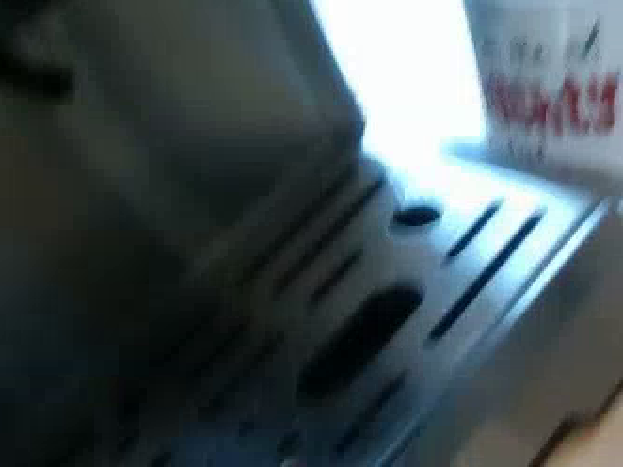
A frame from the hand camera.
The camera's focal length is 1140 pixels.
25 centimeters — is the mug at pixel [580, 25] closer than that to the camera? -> nope
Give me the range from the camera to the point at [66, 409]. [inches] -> 14.3 inches
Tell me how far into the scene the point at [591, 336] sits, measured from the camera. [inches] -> 13.8 inches
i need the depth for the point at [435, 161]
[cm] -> 41.4 centimeters
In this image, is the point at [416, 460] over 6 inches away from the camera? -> yep
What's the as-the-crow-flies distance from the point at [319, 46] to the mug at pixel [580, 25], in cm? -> 9.2 centimeters
